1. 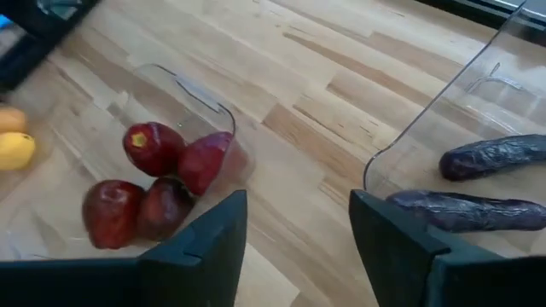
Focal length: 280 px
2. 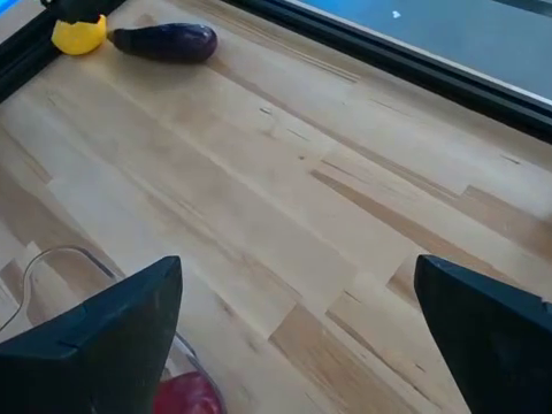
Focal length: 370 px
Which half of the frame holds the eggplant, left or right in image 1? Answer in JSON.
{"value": "right"}

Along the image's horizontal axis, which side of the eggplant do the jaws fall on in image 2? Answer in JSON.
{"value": "right"}

